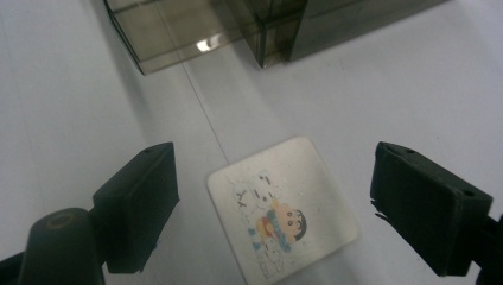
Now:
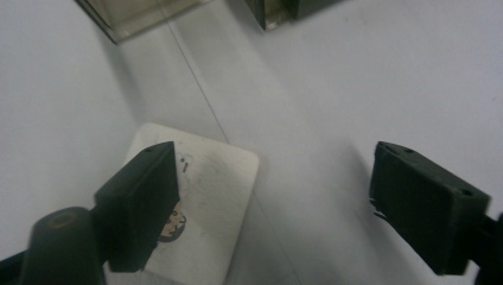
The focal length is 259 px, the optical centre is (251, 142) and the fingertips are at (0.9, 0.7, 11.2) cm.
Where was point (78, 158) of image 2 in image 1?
[87, 167]
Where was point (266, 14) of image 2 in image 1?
[265, 55]
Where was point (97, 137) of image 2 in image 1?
[108, 149]
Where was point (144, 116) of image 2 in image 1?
[152, 134]
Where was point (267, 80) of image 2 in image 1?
[262, 109]
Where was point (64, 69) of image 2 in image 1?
[79, 86]
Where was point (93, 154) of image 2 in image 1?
[101, 164]
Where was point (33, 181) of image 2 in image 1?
[39, 185]
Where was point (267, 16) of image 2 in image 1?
[265, 56]
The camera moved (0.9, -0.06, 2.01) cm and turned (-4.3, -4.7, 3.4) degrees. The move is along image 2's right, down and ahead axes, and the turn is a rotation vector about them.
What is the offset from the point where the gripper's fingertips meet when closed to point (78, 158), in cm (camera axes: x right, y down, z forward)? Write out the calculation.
Match in image 1: (87, 167)
Lens distortion: small
Corrected for the turn = (87, 167) rotated by (4.3, 4.7, -3.4) degrees = (117, 155)
Shift in x = 117 − 78 = 39 px
Pixels from centre = 117 − 251 = -134 px
Depth = (focal length × move right − pixels from centre × move ahead) ÷ shift = (259 × 0.9 − (-134) × 2.01) ÷ 39 = (233.1 − (-269.34)) ÷ 39 = 502.44 ÷ 39 = 12.9 cm
Right of the camera = (x − centre x) × depth ÷ focal length = (78 − 251) × 12.9 ÷ 259 = -8.6 cm
Down from the camera = (y − centre y) × depth ÷ focal length = (158 − 142) × 12.9 ÷ 259 = 0.8 cm
From the fingertips = (right, down, depth) − fingertips = (-8.6, 0.8, 12.9) − (0.9, 0.7, 11.2) = (-9.5, 0.1, 1.7) cm
Between the fingers? no
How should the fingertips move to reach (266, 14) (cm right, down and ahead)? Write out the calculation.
Match in image 1: (265, 55)
Lens distortion: small
Corrected for the turn = (265, 55) rotated by (4.3, 4.7, -3.4) degrees = (281, 31)
Shift in y = 31 − 14 = 17 px
Pixels from centre = 31 − 142 = -111 px
Depth = (focal length × move down − pixels from centre × move ahead) ÷ shift = (259 × (-0.06) − (-111) × 2.01) ÷ 17 = (-15.54 − (-223.11)) ÷ 17 = 207.57 ÷ 17 = 12.2 cm
Right of the camera = (x − centre x) × depth ÷ focal length = (266 − 251) × 12.2 ÷ 259 = 0.7 cm
Down from the camera = (y − centre y) × depth ÷ focal length = (14 − 142) × 12.2 ÷ 259 = -6.0 cm
From the fingertips = (right, down, depth) − fingertips = (0.7, -6.0, 12.2) − (0.9, 0.7, 11.2) = (-0.2, -6.7, 1.0) cm
Between the fingers? no
